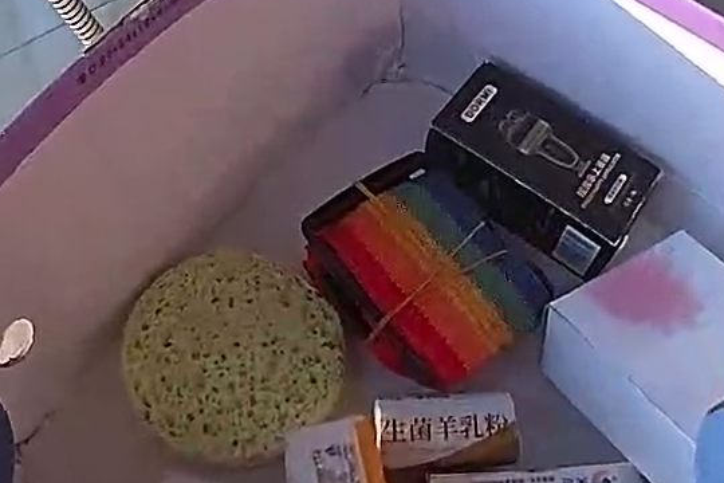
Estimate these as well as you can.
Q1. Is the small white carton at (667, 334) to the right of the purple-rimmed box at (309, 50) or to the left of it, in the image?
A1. right

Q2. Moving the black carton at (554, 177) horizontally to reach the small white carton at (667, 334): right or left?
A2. right

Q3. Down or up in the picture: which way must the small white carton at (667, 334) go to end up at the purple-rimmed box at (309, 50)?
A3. up

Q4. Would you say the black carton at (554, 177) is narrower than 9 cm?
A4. yes

